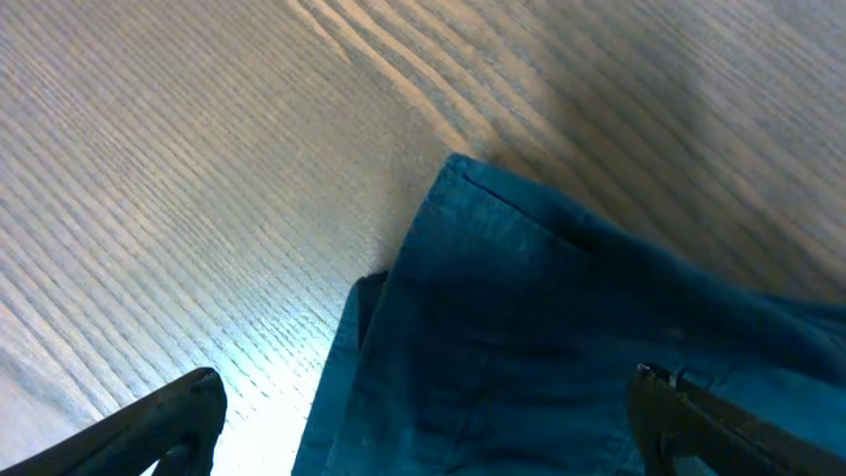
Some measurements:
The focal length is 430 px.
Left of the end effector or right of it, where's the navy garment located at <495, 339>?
right
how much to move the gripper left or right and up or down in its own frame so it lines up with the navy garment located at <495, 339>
right: 2.8 centimetres, down: 4.0 centimetres
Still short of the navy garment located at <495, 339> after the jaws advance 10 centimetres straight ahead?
no
